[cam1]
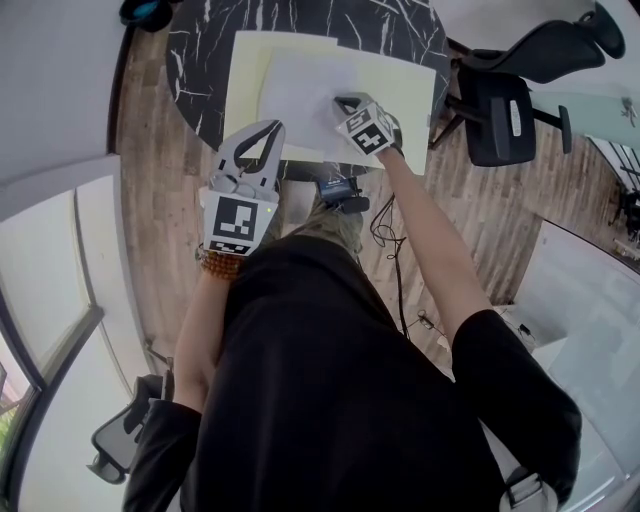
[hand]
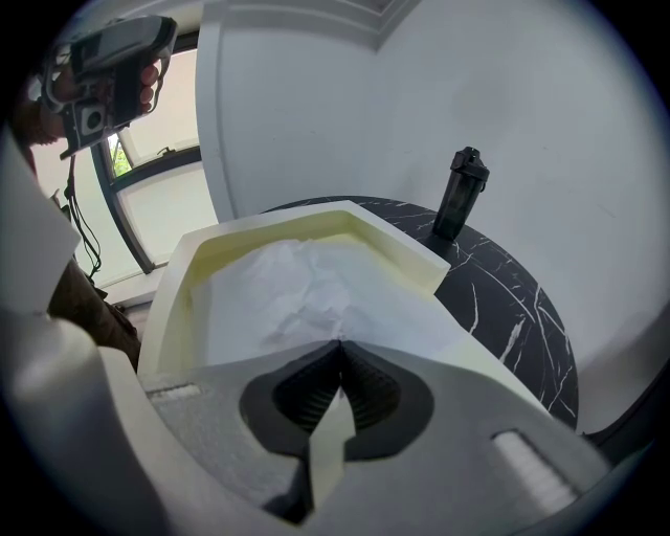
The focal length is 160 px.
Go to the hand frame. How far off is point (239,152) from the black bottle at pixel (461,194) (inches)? 40.2
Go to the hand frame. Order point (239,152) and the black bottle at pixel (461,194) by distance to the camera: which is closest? black bottle at pixel (461,194)
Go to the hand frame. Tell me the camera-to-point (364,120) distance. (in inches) 30.7
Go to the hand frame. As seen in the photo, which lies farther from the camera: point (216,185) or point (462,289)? point (216,185)
